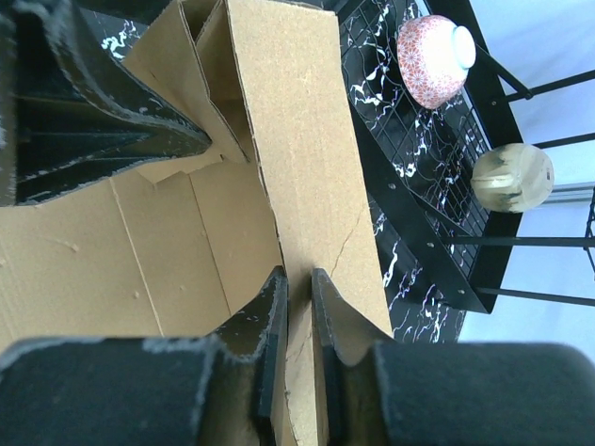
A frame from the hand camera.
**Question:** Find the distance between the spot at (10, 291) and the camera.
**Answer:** 0.226m.

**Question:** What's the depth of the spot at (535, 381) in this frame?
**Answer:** 0.031m.

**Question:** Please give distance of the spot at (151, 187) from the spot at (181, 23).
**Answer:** 0.174m.

